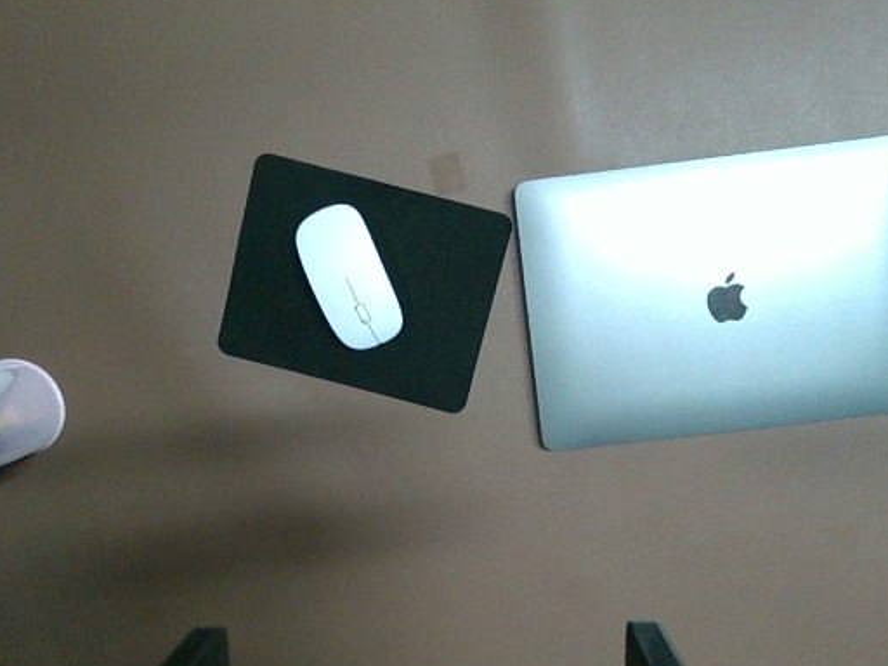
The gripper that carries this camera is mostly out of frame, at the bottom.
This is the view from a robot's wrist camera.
Looking down the gripper's axis, the fingertips are behind the silver-grey laptop at x=736, y=292 by 359 mm.
Relative to my fingers, the silver-grey laptop at x=736, y=292 is on my right.
To line up on the silver-grey laptop at x=736, y=292, the camera view shows the gripper should go up.
